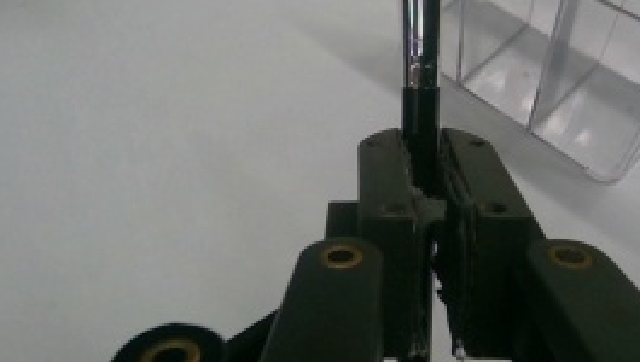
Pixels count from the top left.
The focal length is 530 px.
<question>Is the distance from the camera to the spot at x=262, y=213 smaller than the distance from the camera to the spot at x=213, y=80? (yes/no)</question>
<answer>Yes</answer>
<question>Distance of the spot at x=78, y=276 from the lens in mm? No need to be exact. Reply in plain English.</question>
<answer>The distance from the camera to the spot at x=78, y=276 is 237 mm.</answer>
<question>the spot at x=624, y=76 or the spot at x=102, y=254 nearer to camera
Reply in plain English.</question>
<answer>Out of the spot at x=624, y=76 and the spot at x=102, y=254, closest to the camera is the spot at x=624, y=76.</answer>
